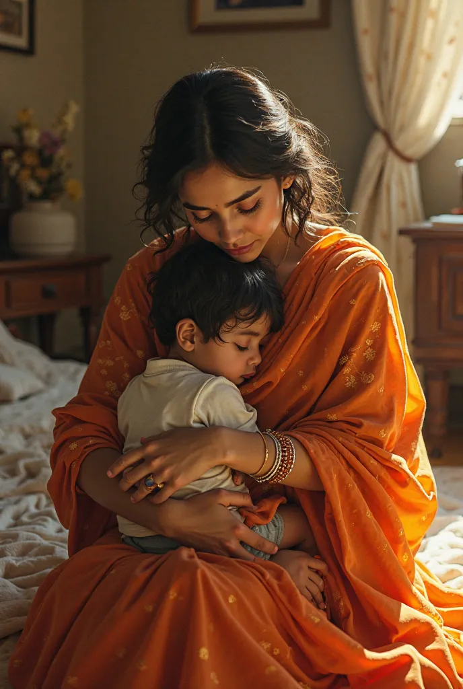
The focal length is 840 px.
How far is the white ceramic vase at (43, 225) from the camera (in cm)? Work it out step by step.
Edges: (9, 228), (76, 228)
True span ≈ 32.7 cm
Apparent span = 76 − 9 = 67 px
Depth = focal length × true span / apparent span = 840 × 32.7 / 67 = 410.0 cm
